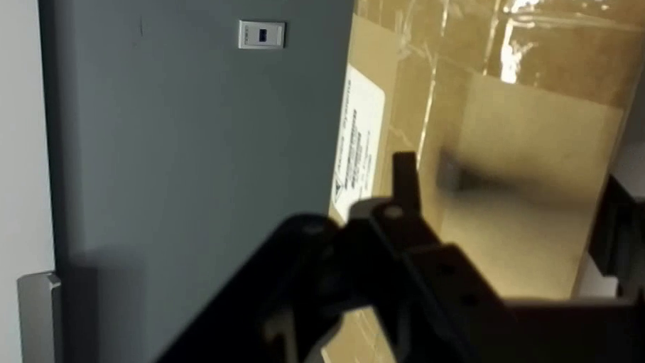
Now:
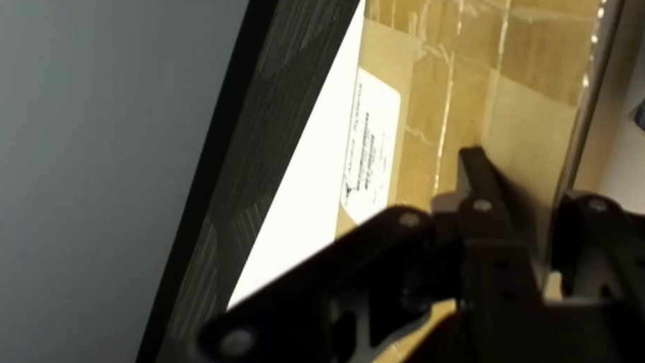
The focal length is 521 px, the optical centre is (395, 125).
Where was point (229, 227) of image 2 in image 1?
hidden
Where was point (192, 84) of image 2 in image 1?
[327, 182]
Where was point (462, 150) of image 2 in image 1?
moved
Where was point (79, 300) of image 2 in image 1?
out of view
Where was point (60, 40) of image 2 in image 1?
[208, 156]
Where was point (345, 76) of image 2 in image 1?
hidden
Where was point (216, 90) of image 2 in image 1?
hidden
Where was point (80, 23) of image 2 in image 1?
[223, 137]
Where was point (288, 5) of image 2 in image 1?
hidden
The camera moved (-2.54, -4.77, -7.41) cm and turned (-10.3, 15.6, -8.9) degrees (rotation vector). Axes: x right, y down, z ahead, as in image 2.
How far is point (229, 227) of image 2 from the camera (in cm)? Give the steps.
Same point in image 1: hidden, so can't triangulate
Depth ~ 176.3 cm
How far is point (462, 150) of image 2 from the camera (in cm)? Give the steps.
Same point in image 1: it moved, so can't triangulate
Depth ~ 16.6 cm
